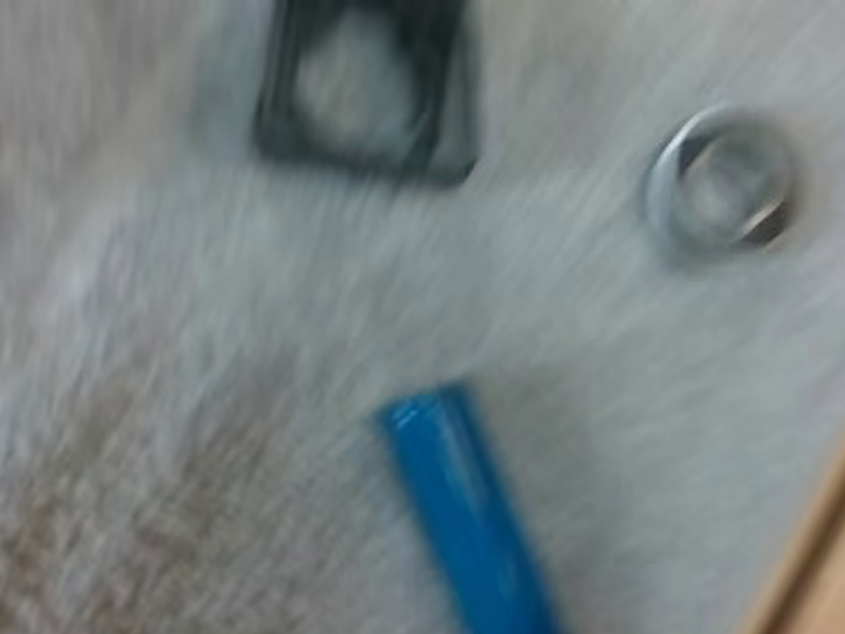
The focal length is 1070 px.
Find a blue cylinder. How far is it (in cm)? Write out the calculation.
Pixel: (446, 465)
Opposite edges: (441, 567), (523, 534)
Size in pixels = √((523 - 441)² + (567 - 534)²) = 88 px
Physical size ≈ 1.7 cm
Depth = focal length · physical size / size in pixels = 1070 · 1.7 / 88 = 20.7 cm
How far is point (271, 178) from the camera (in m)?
0.211
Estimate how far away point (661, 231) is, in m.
0.227
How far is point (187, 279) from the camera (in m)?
0.208
